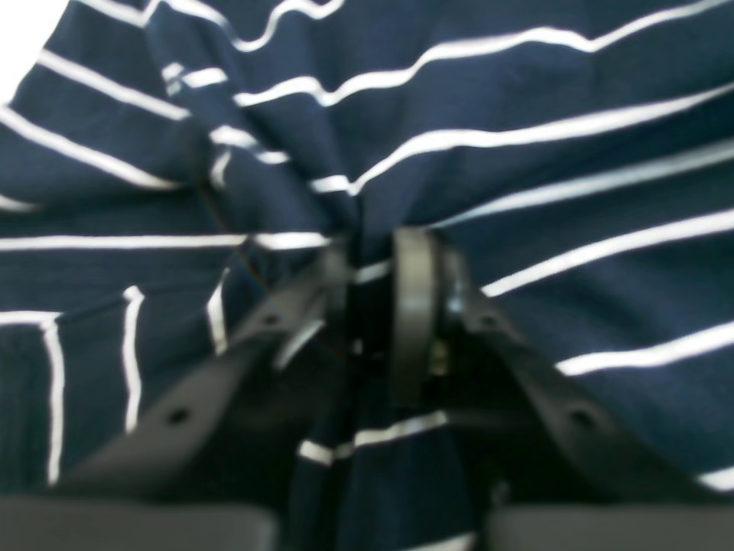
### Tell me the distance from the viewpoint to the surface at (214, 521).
4.1 cm.

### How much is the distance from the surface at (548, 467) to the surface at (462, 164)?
7.1 cm.

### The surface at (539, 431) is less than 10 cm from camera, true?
Yes.

